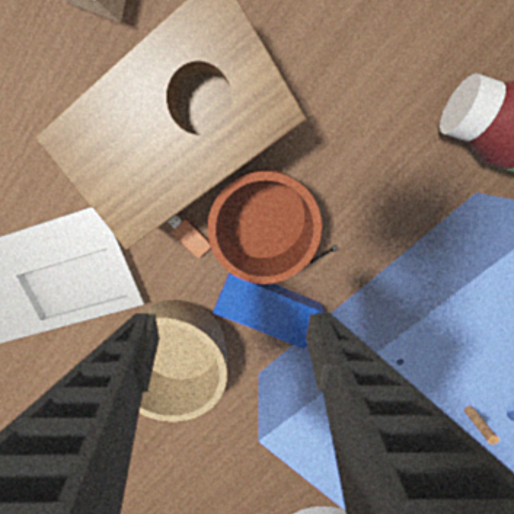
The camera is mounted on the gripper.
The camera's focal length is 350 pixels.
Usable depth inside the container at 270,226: 0.038 metres
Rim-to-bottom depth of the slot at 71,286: 0.006 metres
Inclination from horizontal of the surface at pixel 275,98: 0 degrees
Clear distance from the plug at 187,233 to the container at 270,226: 0.008 metres
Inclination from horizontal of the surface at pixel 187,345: 0 degrees
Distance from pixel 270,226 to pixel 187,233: 0.057 metres
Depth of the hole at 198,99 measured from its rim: 0.024 metres
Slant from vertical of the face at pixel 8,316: 90 degrees
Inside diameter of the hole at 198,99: 0.031 metres
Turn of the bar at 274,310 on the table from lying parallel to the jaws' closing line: 23 degrees
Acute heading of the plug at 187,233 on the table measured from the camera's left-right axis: 48 degrees
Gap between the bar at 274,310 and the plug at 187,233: 0.021 metres
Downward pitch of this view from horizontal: 73 degrees
